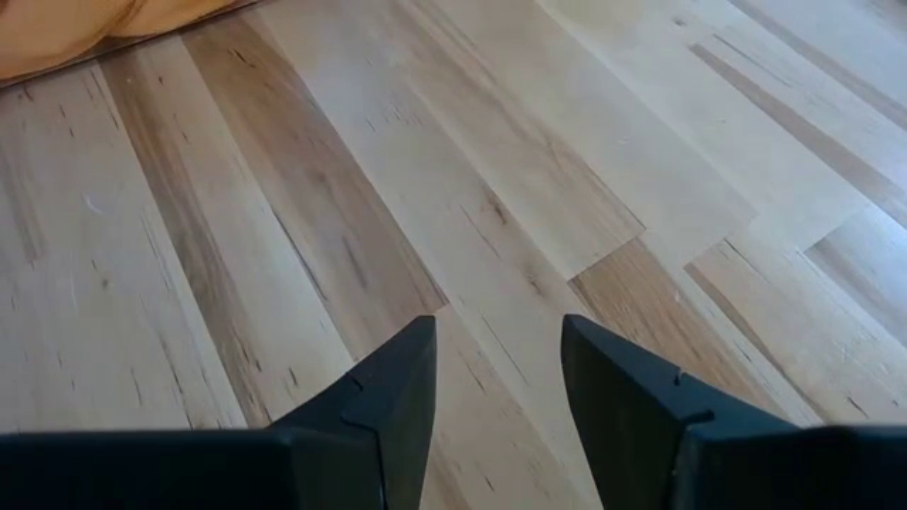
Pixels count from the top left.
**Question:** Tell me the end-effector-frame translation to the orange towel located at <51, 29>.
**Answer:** Left: 0.217 m; up: 0.082 m; forward: 0.157 m.

